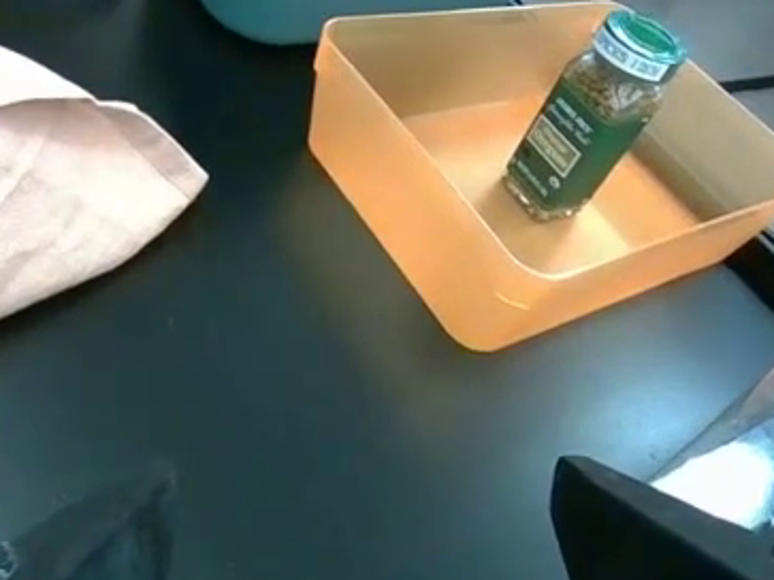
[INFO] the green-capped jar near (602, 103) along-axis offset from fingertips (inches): 11.4
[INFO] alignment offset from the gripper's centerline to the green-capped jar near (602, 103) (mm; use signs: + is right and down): [138, -63]
